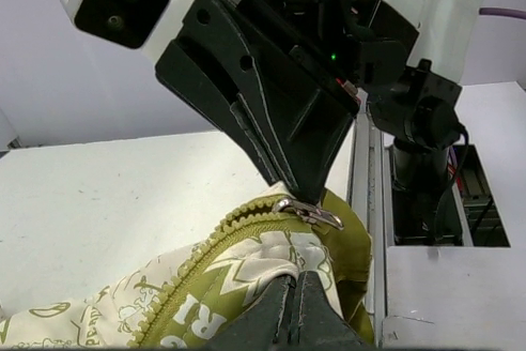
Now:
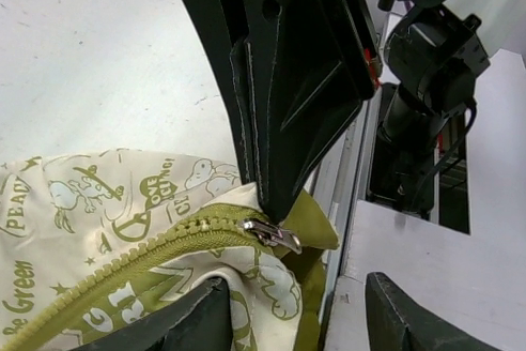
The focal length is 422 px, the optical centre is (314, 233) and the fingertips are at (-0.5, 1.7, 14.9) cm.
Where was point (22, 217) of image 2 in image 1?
[96, 335]
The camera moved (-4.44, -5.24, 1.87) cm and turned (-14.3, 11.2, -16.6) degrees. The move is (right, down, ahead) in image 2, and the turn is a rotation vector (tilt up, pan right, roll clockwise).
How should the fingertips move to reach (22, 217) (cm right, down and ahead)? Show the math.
In image 1: (96, 335)
Lens distortion: small
With the camera's turn undone = (96, 335) rotated by (14.3, -11.2, 16.6) degrees = (-26, 148)
Parallax in y = 148 − 217 = -69 px
Pixels from centre = 148 − 233 = -85 px
Depth = (focal length × move down − pixels from centre × move ahead) ÷ parallax = (422 × (-5.24) − (-85) × 1.87) ÷ (-69) = (-2211.28 − (-158.95)) ÷ (-69) = -2052.33 ÷ (-69) = 29.7 cm
Right of the camera ≈ -20.9 cm
Down from the camera ≈ -1.1 cm
From the fingertips = (right, down, depth) − fingertips = (-20.9, -1.1, 29.7) − (-0.5, 1.7, 14.9) = (-20.4, -2.8, 14.8) cm
Between the fingers? no
